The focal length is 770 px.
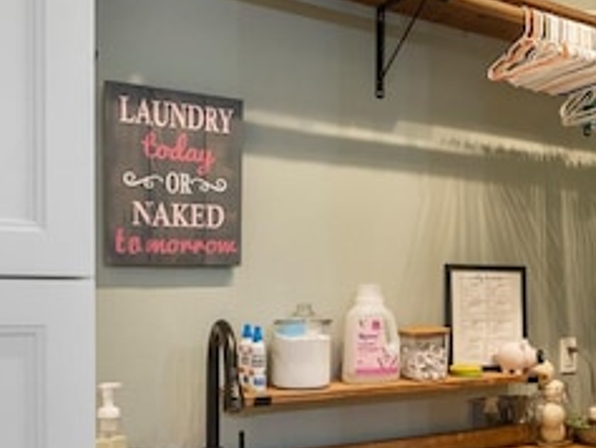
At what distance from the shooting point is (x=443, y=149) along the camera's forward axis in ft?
7.21

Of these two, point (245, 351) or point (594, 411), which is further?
point (594, 411)

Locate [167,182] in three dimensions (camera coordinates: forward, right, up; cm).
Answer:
(187, -27, 9)

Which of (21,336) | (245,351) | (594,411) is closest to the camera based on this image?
(21,336)

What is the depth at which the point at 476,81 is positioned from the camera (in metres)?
2.26

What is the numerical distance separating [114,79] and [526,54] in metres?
0.96

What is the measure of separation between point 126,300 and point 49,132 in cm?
71

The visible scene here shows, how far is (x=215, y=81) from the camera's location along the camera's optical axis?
1.95 metres

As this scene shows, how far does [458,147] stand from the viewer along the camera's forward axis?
222cm

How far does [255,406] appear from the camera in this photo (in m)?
1.75

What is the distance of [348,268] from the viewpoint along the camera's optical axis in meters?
2.05

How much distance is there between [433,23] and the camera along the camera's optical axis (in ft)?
7.18

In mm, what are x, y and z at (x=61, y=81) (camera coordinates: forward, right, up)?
(1202, -313, 194)

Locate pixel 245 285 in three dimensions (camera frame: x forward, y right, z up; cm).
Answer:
(194, -11, -15)

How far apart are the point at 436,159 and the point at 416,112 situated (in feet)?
0.47

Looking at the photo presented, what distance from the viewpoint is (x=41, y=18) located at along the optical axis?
1195 millimetres

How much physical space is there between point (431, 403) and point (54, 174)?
4.26 ft

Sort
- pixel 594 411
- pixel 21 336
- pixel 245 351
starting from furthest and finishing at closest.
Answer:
pixel 594 411 → pixel 245 351 → pixel 21 336

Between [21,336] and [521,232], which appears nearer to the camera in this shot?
[21,336]

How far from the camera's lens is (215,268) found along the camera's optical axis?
1914 mm

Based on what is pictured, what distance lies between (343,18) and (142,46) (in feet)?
1.71

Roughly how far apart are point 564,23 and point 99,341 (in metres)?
1.34
